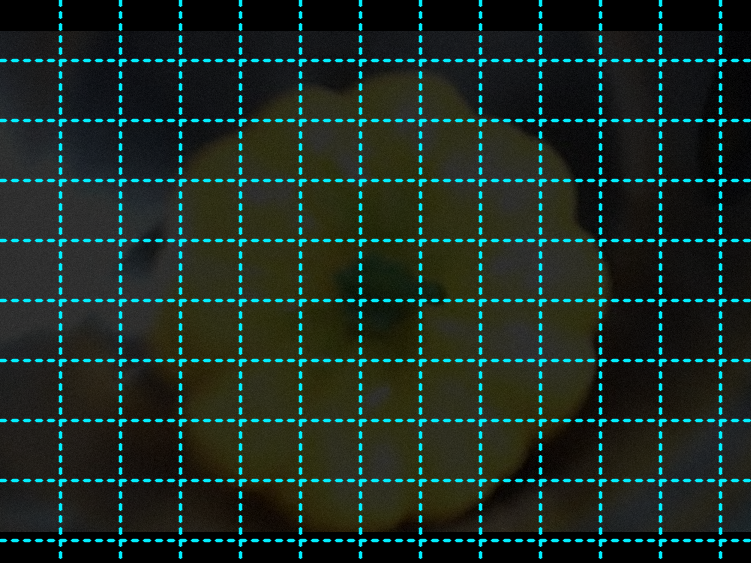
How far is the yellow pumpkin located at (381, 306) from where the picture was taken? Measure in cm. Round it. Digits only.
17
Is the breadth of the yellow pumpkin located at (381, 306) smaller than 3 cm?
no
